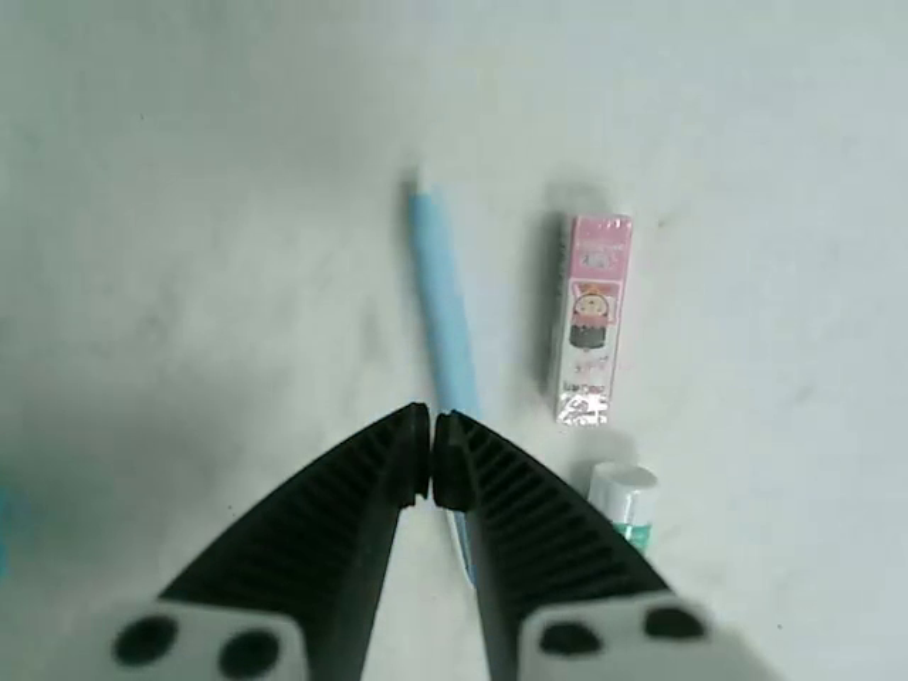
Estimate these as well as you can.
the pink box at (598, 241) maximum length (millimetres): 69
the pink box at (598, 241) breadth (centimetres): 2.0
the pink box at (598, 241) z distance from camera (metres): 0.208
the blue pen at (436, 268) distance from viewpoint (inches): 8.3
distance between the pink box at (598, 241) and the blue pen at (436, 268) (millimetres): 53
